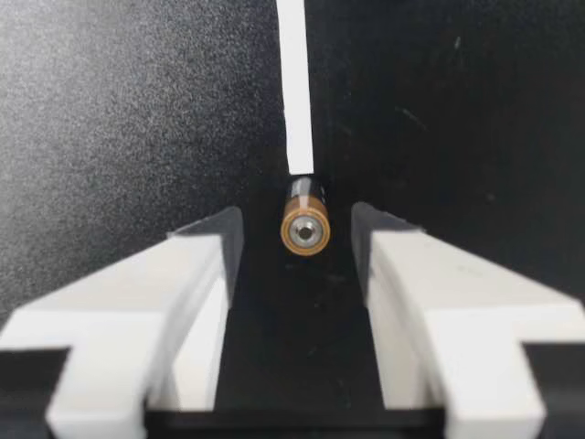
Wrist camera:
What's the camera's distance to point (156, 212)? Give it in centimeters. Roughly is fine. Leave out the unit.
17
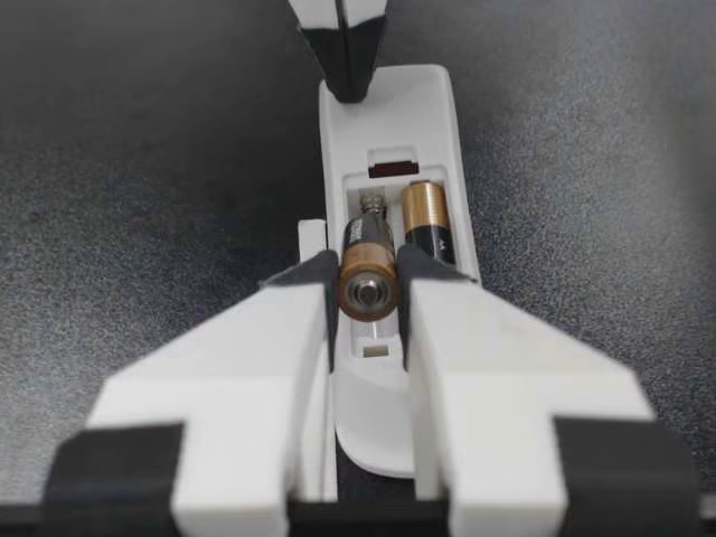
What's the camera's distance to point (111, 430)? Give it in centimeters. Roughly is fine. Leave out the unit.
6
